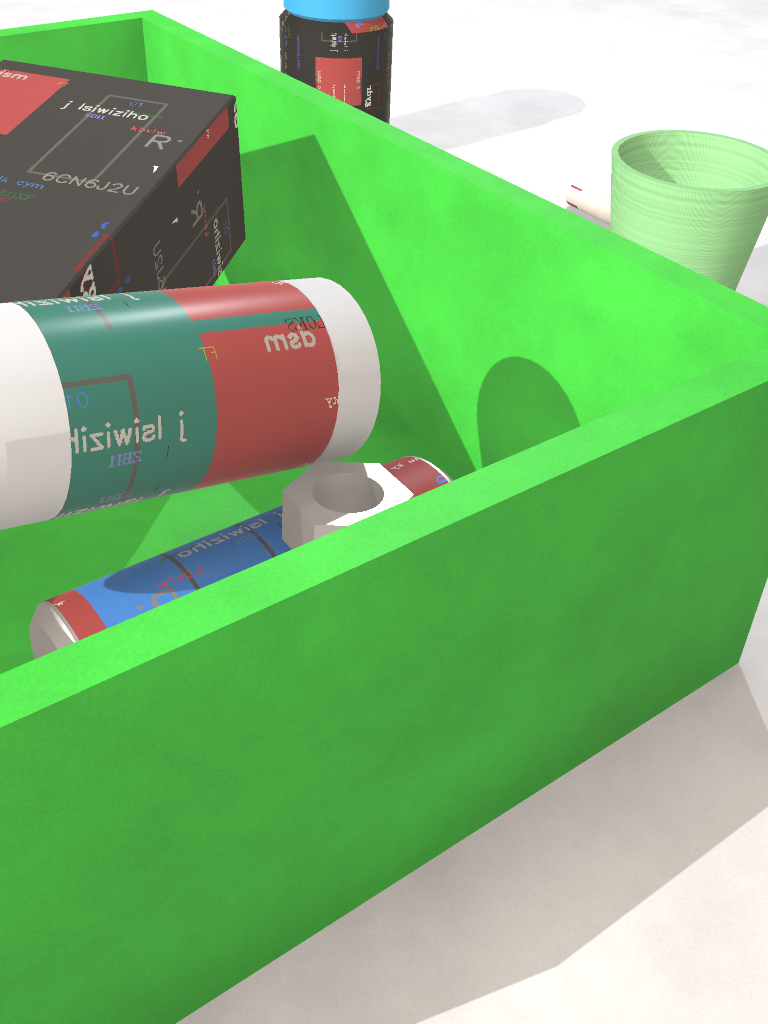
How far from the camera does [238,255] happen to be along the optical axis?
52.3cm

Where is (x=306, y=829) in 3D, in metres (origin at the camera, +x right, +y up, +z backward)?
(-0.018, -0.073, -0.246)

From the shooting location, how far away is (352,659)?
22.1cm

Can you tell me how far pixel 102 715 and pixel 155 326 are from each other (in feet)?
0.381

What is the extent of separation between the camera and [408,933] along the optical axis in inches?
10.87

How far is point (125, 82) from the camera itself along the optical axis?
0.409 m

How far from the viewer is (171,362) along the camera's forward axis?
26.5cm

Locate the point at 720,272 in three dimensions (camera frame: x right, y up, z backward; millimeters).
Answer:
(157, 112, -500)

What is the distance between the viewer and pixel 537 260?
352 millimetres

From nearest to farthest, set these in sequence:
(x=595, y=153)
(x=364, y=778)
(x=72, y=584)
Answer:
1. (x=364, y=778)
2. (x=72, y=584)
3. (x=595, y=153)

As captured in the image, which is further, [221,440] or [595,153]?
[595,153]

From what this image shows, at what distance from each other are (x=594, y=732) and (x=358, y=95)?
0.481 metres

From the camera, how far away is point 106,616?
0.285 metres

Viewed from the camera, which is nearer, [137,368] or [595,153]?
[137,368]

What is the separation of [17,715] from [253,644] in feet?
0.145

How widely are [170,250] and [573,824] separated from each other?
0.767 ft

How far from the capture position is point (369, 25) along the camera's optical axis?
64.5 centimetres

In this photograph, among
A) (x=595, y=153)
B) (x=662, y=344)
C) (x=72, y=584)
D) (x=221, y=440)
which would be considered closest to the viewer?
(x=221, y=440)

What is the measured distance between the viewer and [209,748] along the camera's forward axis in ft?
0.683

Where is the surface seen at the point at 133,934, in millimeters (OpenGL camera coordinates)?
(-53, -89, -226)

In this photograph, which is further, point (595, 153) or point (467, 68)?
point (467, 68)

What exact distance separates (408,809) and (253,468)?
100 mm

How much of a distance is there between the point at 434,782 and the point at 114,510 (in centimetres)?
18.9
